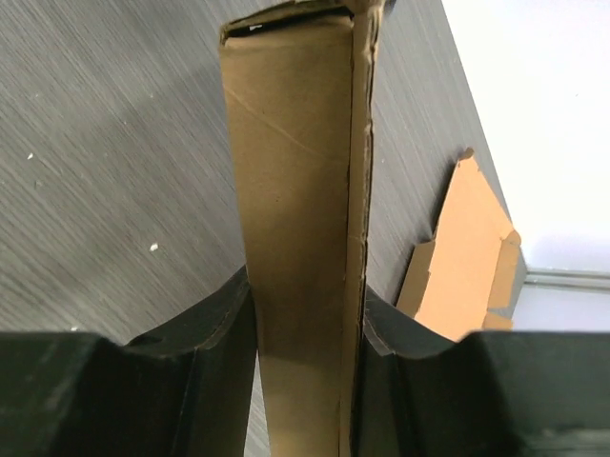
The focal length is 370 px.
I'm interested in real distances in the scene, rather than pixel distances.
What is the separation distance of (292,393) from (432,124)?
16.99 inches

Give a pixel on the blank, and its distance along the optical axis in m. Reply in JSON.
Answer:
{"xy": [467, 248], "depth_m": 0.533}

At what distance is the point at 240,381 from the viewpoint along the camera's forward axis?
0.100m

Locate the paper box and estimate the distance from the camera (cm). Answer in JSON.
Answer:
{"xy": [296, 162], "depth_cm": 9.5}

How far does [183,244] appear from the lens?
0.812 feet

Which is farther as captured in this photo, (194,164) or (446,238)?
(446,238)

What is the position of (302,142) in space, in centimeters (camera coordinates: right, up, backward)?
(-0.1, 2.1, -9.2)

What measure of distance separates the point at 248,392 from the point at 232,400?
2.7 cm

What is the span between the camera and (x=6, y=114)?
0.608ft

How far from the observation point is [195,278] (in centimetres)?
25.3

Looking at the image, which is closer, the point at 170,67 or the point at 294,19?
the point at 294,19

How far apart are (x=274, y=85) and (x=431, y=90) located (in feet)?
1.466

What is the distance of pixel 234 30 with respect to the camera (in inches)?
3.35

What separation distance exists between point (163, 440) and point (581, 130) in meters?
0.668

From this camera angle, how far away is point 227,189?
0.890 ft

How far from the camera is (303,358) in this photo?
0.386 ft

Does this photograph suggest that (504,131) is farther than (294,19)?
Yes

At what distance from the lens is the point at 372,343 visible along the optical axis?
0.244 feet

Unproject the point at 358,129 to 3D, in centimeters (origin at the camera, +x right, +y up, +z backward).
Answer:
(1.2, 2.3, -8.6)
